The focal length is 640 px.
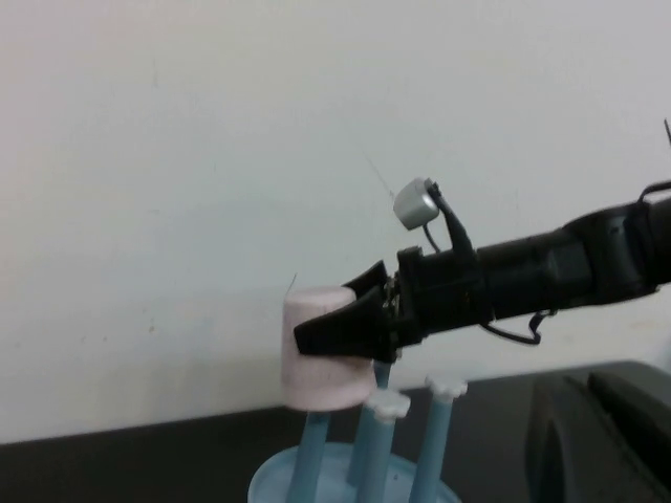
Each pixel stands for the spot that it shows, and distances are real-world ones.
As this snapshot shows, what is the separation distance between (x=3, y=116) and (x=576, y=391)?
0.55 meters

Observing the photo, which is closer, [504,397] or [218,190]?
[218,190]

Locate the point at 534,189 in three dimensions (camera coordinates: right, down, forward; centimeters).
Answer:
(25.7, -9.0, 83.9)

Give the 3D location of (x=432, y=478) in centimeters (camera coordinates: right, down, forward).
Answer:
(7.8, 18.4, 53.4)

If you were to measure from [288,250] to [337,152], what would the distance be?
4.67 inches

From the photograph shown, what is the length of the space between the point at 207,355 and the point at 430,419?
26.8 cm

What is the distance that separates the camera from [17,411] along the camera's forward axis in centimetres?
59.7

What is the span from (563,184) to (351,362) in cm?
51.1

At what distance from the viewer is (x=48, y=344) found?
1.948 ft

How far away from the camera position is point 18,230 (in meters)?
0.56

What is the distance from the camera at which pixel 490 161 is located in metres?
0.79

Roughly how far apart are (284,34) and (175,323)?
0.31 meters

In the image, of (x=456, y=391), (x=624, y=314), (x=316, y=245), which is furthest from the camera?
(x=624, y=314)

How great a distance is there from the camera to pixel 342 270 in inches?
28.93

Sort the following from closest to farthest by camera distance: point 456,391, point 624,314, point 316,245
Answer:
point 456,391 < point 316,245 < point 624,314

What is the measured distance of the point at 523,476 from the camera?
681 millimetres

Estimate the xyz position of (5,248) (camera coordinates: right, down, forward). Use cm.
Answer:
(-28.6, -0.8, 55.4)

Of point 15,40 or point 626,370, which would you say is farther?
point 626,370

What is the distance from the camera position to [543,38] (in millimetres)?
777

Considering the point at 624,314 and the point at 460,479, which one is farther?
the point at 624,314

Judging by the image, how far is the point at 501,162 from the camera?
31.50 inches

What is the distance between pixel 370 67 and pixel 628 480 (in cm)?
64.2

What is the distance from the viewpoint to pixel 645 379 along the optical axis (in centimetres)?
103.0
